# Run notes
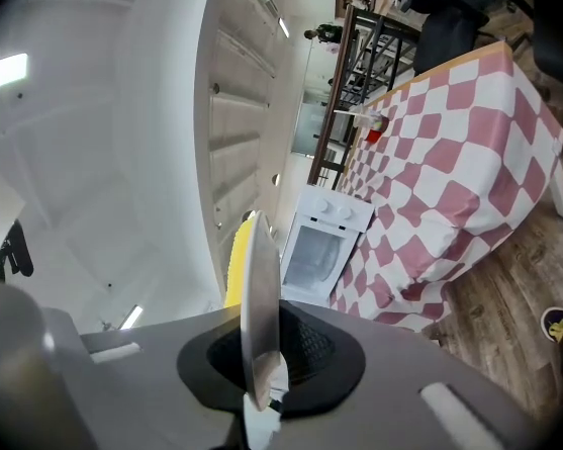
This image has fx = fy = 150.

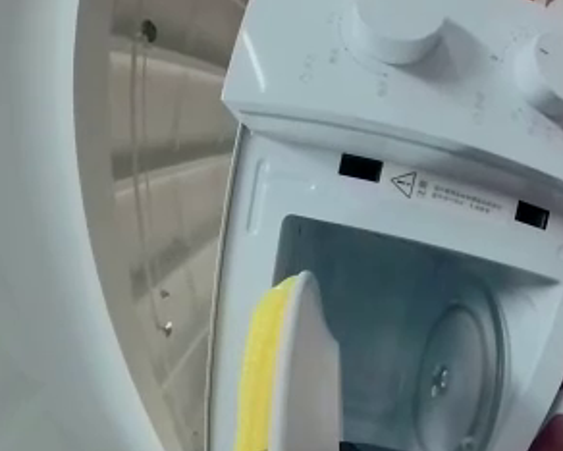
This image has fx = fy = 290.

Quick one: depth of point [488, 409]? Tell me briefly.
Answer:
It's 0.165 metres away.
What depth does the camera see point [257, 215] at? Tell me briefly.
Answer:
It's 0.166 metres away.
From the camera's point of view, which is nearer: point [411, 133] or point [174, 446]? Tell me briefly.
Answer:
I'd say point [411, 133].
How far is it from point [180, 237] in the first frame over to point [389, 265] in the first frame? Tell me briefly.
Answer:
Estimated: 2.634 metres.
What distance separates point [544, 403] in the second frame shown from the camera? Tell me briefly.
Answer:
The camera is 0.127 metres from point [544, 403] in the second frame shown.
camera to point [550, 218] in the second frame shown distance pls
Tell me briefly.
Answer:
That's 0.130 metres.
